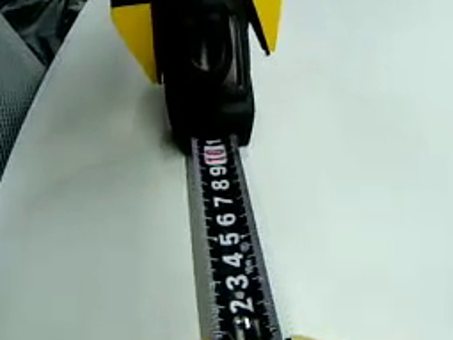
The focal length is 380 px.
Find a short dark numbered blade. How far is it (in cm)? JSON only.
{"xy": [246, 335], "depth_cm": 11.5}
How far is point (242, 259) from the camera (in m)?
0.145
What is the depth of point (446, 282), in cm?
14.3
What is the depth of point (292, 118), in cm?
22.0
